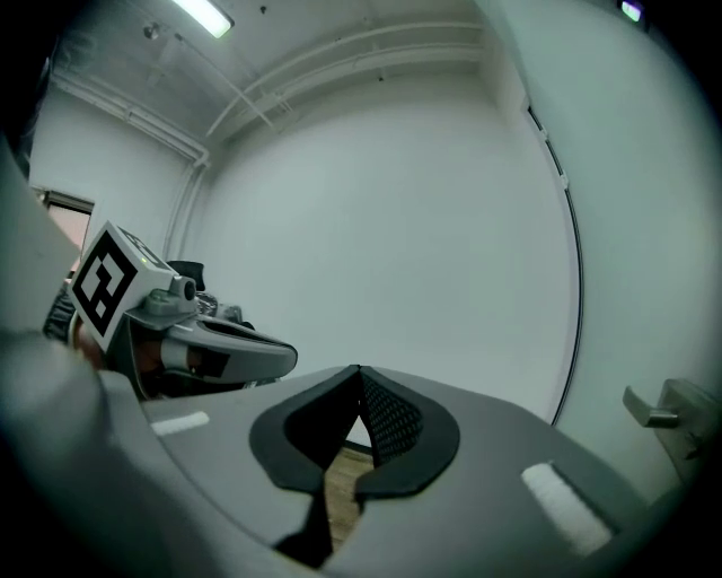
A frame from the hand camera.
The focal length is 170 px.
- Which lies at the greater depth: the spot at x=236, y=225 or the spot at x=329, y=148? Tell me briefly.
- The spot at x=236, y=225 is deeper.
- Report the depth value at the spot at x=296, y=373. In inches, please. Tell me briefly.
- 40.1 in.
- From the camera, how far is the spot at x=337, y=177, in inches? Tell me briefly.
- Approximately 41.9 in.
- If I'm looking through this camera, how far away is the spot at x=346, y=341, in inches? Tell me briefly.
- Its depth is about 37.1 in.
